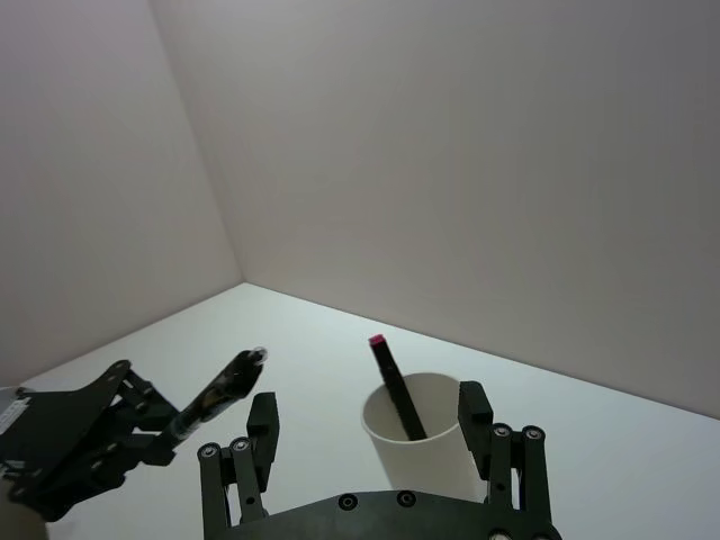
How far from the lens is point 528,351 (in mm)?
550

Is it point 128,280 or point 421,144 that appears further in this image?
point 128,280

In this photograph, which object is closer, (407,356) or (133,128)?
(407,356)

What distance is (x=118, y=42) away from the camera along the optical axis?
2.602ft

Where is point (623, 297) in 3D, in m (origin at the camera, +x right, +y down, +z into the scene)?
(0.261, 0.026, 0.431)

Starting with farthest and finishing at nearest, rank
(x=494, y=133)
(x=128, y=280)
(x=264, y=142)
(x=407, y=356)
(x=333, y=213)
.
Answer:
(x=128, y=280), (x=264, y=142), (x=333, y=213), (x=407, y=356), (x=494, y=133)

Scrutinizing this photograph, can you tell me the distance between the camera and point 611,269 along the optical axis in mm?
429

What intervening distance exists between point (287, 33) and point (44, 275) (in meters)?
0.606

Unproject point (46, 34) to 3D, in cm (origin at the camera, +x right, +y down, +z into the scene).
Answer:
(-51.1, -38.9, 72.3)

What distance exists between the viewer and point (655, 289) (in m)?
0.405

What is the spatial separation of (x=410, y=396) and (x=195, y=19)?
2.491ft

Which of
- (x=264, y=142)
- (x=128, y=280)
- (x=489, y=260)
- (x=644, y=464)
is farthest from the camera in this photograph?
(x=128, y=280)

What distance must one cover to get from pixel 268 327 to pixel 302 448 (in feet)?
1.049

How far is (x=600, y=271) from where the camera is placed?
43.8 cm

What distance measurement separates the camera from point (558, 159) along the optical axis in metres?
0.426

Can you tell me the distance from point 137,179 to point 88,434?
73.6 centimetres

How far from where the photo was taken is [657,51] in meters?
0.336

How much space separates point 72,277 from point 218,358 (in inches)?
13.53

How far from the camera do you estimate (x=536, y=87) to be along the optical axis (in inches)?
16.36

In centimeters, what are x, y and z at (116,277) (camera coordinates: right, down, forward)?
(-48.0, 1.3, 87.8)

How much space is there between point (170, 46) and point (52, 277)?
19.71 inches

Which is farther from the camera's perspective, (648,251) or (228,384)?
(648,251)

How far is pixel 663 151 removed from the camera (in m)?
0.358
